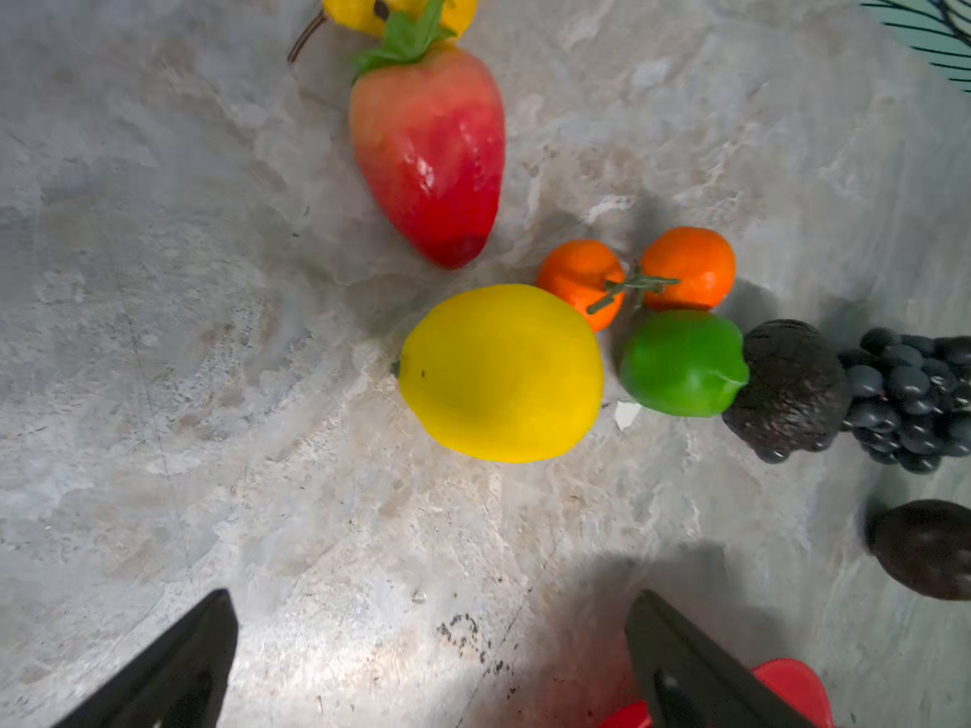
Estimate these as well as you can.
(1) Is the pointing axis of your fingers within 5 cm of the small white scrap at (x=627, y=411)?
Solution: no
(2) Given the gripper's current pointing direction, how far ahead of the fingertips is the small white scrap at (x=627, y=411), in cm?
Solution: roughly 13.3 cm
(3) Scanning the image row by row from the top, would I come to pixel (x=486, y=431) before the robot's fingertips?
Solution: yes
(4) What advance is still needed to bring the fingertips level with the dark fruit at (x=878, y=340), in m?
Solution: roughly 0.180 m
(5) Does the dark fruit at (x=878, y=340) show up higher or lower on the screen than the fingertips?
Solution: higher
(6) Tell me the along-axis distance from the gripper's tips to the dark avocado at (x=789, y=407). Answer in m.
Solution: roughly 0.109 m
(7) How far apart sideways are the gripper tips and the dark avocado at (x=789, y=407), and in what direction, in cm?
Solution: right 17.9 cm
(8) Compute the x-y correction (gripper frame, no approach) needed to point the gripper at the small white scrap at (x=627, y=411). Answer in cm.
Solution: right 11.3 cm, down 3.2 cm
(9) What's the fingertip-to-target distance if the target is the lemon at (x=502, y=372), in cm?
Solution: roughly 7.2 cm
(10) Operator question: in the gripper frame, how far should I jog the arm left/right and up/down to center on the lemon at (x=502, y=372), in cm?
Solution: right 2.6 cm, up 2.6 cm
